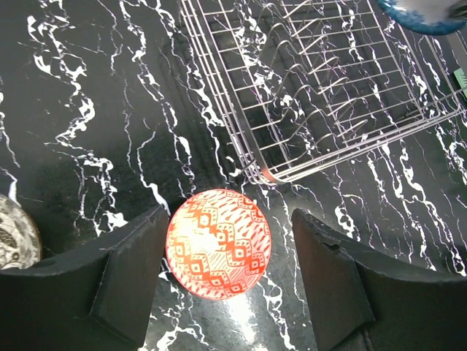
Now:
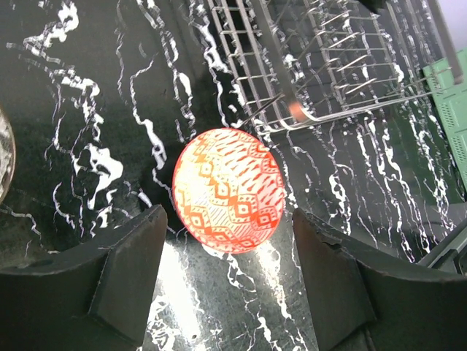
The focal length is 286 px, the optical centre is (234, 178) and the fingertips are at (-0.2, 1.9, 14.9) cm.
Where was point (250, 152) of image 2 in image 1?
[239, 204]
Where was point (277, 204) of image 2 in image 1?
[265, 250]
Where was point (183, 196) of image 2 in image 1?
[183, 247]
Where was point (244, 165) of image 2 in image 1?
[238, 214]
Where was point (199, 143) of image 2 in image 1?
[191, 204]
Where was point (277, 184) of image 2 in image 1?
[265, 232]
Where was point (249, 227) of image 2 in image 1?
[242, 271]
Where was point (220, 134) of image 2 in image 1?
[208, 195]
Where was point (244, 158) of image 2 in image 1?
[236, 209]
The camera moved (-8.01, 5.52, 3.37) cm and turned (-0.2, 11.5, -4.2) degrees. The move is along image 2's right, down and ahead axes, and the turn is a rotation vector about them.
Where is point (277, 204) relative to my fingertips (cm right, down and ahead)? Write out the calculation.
In image 1: (265, 250)
Lens distortion: small
With the camera's turn undone = (265, 250) rotated by (0.2, -11.5, 4.2) degrees = (202, 249)
Disparity in x = 202 - 277 = -75 px
Pixels from centre = 202 - 234 = -32 px
Depth = (focal length * move right - pixels from centre * move ahead) / disparity = (286 * (-8.01) - (-32) * 3.37) / (-75) = (-2290.86 - (-107.84)) / (-75) = -2183.02 / (-75) = 29.1 cm
Right of the camera = (x - centre x) * depth / focal length = (277 - 234) * 29.1 / 286 = 4.4 cm
Down from the camera = (y - centre y) * depth / focal length = (204 - 178) * 29.1 / 286 = 2.6 cm
From the fingertips = (right, down, depth) - fingertips = (4.4, 2.6, 29.1) - (-0.2, 1.9, 14.9) = (4.6, 0.7, 14.2) cm
If I closed now, would that point be between the fingertips? no
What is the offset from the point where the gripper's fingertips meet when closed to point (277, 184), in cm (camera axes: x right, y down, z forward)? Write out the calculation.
In image 1: (265, 232)
Lens distortion: small
With the camera's turn undone = (265, 232) rotated by (0.2, -11.5, 4.2) degrees = (203, 231)
Disparity in x = 203 - 277 = -74 px
Pixels from centre = 203 - 234 = -31 px
Depth = (focal length * move right - pixels from centre * move ahead) / disparity = (286 * (-8.01) - (-31) * 3.37) / (-74) = (-2290.86 - (-104.47)) / (-74) = -2186.39 / (-74) = 29.5 cm
Right of the camera = (x - centre x) * depth / focal length = (277 - 234) * 29.5 / 286 = 4.4 cm
Down from the camera = (y - centre y) * depth / focal length = (184 - 178) * 29.5 / 286 = 0.6 cm
From the fingertips = (right, down, depth) - fingertips = (4.4, 0.6, 29.5) - (-0.2, 1.9, 14.9) = (4.6, -1.3, 14.6) cm
If I closed now, would that point be between the fingertips? no
